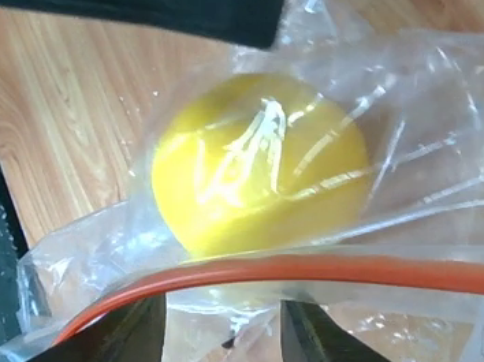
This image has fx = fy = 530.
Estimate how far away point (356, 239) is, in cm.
18.4
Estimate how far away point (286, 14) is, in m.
0.228
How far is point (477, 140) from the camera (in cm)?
18.1
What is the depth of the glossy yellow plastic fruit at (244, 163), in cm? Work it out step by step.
True size ~ 7.0 cm
Edges: (152, 179), (364, 143)
Size in pixels = sqrt((364 - 152)**2 + (179 - 143)**2) = 215 px
Distance = focal length * true size / size in pixels = 530 * 7.0 / 215 = 17.3 cm
